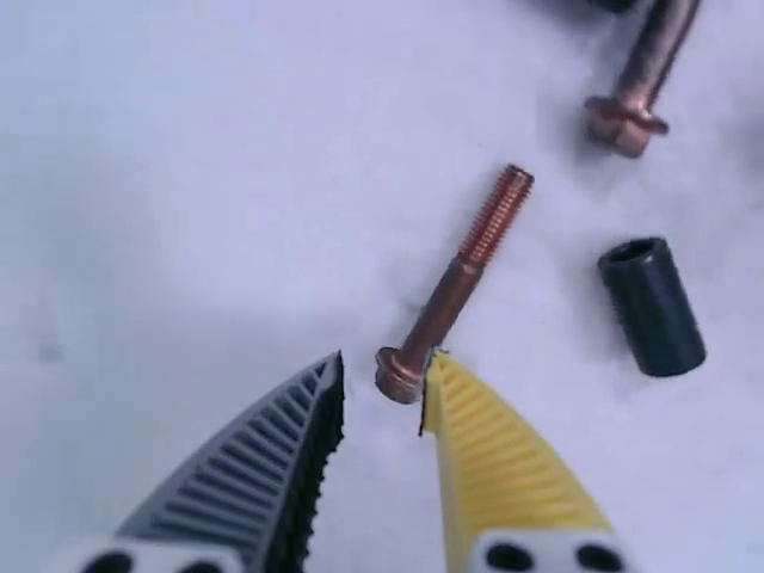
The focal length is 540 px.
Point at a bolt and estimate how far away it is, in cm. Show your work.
Location: (460, 272)
Opposite edges: (386, 396), (512, 165)
Size in the image = √((512 − 386)² + (396 − 165)²) = 263 px
Real size ≈ 7.5 cm
Depth = focal length × real size / size in the image = 540 × 7.5 / 263 = 15.4 cm
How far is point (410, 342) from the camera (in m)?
0.16
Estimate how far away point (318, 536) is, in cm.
20.1
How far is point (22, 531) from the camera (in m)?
0.23
